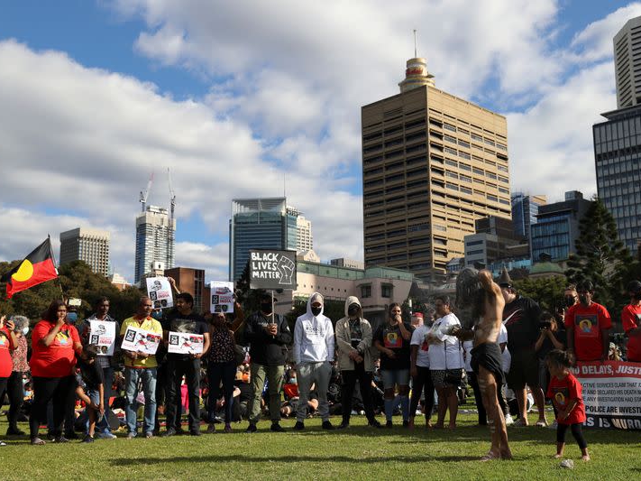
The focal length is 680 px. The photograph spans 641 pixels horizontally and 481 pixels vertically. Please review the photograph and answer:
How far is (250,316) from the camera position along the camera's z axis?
11.1 metres

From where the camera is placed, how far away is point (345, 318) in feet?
38.3

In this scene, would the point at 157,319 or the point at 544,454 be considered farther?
the point at 157,319

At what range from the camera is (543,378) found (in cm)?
1295

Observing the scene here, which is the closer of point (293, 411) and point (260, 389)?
point (260, 389)

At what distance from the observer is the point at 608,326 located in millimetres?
9761

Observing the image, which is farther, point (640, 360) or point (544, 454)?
point (640, 360)

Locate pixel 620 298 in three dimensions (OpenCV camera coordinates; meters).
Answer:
(22.68, 4.36, 51.33)

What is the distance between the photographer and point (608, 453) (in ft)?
24.3

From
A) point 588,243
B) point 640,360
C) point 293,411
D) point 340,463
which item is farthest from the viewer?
point 588,243

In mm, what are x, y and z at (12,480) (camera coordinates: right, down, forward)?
(-2838, 2208, 6248)

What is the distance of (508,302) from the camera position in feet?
33.9

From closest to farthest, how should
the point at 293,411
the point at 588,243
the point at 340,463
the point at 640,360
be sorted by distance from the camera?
the point at 340,463
the point at 640,360
the point at 293,411
the point at 588,243

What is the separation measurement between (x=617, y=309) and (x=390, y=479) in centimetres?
5350

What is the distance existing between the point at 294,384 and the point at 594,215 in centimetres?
4099

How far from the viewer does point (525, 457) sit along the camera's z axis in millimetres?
7076

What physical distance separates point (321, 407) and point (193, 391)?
211cm

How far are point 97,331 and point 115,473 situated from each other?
4165 mm

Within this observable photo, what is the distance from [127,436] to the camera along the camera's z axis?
410 inches

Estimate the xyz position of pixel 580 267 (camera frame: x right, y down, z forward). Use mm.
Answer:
(20515, 2141, 53670)

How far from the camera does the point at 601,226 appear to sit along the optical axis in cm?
5227

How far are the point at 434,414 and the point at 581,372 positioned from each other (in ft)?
14.9

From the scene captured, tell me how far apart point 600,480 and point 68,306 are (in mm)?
9012
